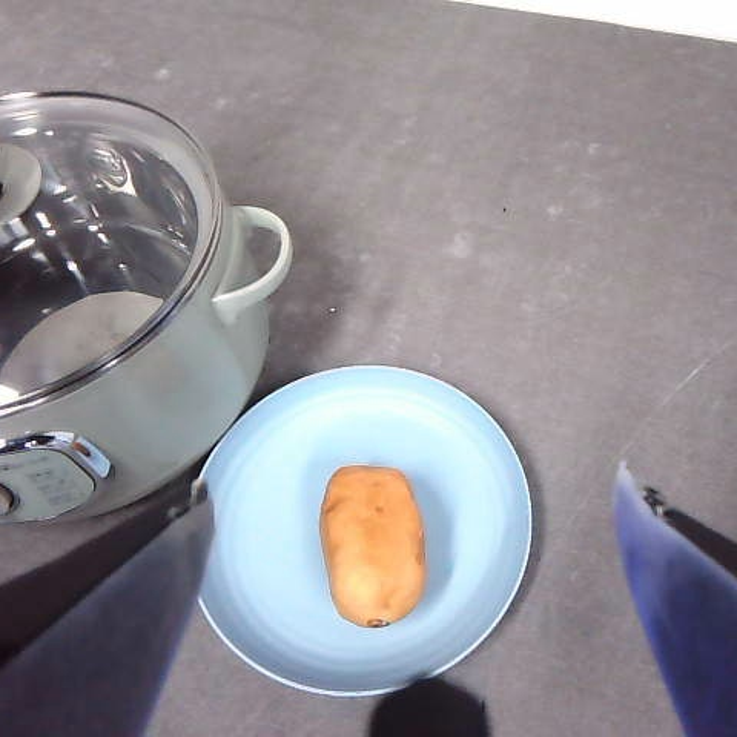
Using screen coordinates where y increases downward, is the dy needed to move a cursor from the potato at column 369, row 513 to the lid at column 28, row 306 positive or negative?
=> negative
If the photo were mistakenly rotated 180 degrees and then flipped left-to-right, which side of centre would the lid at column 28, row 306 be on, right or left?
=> left
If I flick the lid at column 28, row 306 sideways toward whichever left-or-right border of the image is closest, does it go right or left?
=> left
